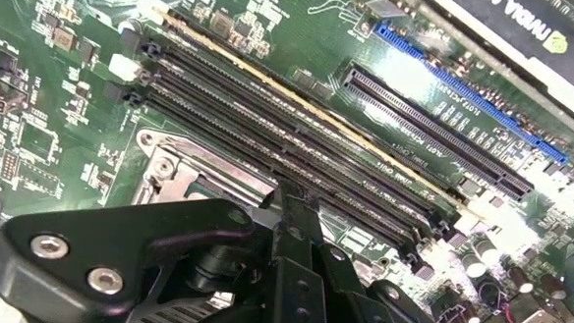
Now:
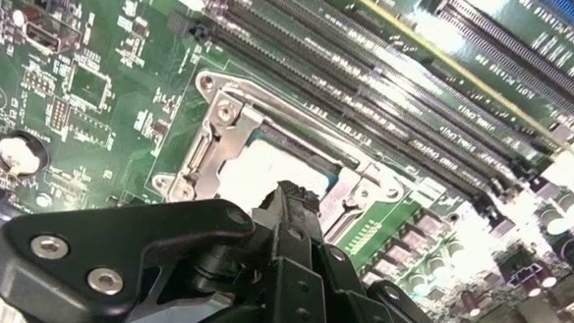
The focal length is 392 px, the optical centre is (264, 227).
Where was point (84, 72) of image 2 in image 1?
[32, 128]
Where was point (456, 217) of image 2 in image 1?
[386, 261]
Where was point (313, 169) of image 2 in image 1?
hidden
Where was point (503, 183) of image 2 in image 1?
[421, 232]
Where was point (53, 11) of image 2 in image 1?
[1, 75]
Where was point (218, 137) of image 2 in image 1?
[159, 189]
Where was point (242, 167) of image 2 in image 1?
hidden
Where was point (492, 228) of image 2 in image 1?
[414, 273]
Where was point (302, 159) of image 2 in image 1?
hidden
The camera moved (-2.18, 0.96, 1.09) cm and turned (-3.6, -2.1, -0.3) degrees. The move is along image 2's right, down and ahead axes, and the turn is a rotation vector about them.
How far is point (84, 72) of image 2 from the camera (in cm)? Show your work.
Match in image 1: (32, 128)
Lens distortion: small
Corrected for the turn = (32, 128) rotated by (3.6, 2.1, 0.3) degrees = (48, 103)
Parallax in x = 48 − 84 = -36 px
Pixels from centre = 48 − 264 = -216 px
Depth = (focal length × move right − pixels from centre × move ahead) ÷ parallax = (392 × (-2.18) − (-216) × 1.09) ÷ (-36) = (-854.56 − (-235.44)) ÷ (-36) = -619.12 ÷ (-36) = 17.2 cm
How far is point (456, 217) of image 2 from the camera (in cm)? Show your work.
Match in image 1: (386, 261)
Lens distortion: small
Corrected for the turn = (386, 261) rotated by (3.6, 2.1, 0.3) degrees = (401, 237)
Parallax in x = 401 − 456 = -55 px
Pixels from centre = 401 − 264 = 137 px
Depth = (focal length × move right − pixels from centre × move ahead) ÷ parallax = (392 × (-2.18) − 137 × 1.09) ÷ (-55) = (-854.56 − 149.33) ÷ (-55) = -1003.89 ÷ (-55) = 18.3 cm
